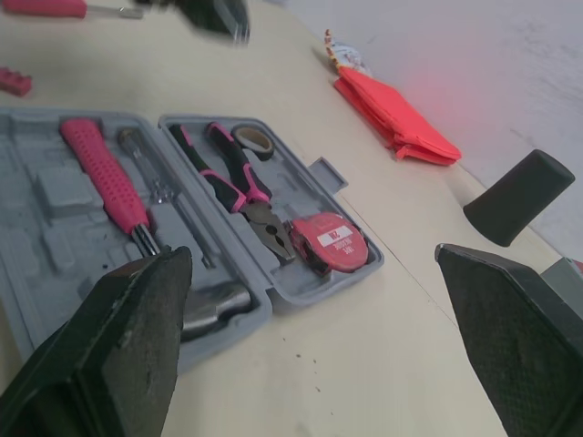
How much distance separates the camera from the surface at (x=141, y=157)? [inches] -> The camera is 10.0in from the surface at (x=141, y=157).
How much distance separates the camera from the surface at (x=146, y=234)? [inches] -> The camera is 8.1in from the surface at (x=146, y=234).
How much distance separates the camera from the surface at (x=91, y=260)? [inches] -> The camera is 7.3in from the surface at (x=91, y=260).
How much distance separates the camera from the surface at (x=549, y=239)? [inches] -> The camera is 24.1in from the surface at (x=549, y=239).
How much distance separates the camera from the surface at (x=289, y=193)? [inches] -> The camera is 12.3in from the surface at (x=289, y=193).
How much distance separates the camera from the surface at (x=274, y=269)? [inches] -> The camera is 9.2in from the surface at (x=274, y=269).
